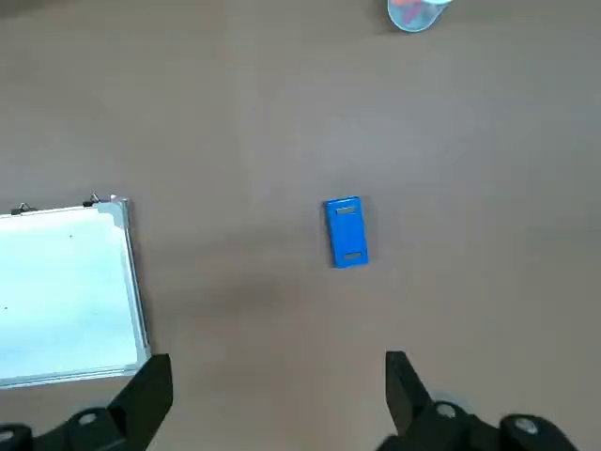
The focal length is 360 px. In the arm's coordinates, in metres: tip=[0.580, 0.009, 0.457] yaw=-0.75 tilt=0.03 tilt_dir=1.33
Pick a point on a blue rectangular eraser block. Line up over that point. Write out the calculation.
Blue rectangular eraser block: at (343, 211)
Spot straight below the gripper: (300, 235)
Error right in the picture ≈ 0.066 m
Error up in the picture ≈ 0.039 m
Picture right, in the arm's axes = (cos(yaw), sin(yaw)) = (cos(-0.75), sin(-0.75)) = (0.732, -0.682)
Picture up, in the arm's axes = (-sin(yaw), cos(yaw)) = (0.682, 0.732)
Move = error right × picture right + error up × picture up = 0.066 × (0.732, -0.682) + 0.039 × (0.682, 0.732) = (0.075, -0.016) m
Goal = tip + move = (0.580, 0.009) + (0.075, -0.016) = (0.655, -0.007) m
Length of the move = √(0.075² + (-0.016)²) = 0.077 m
Lined up to begin with (within 0.02 m)? 0.077 ≥ 0.02, so no
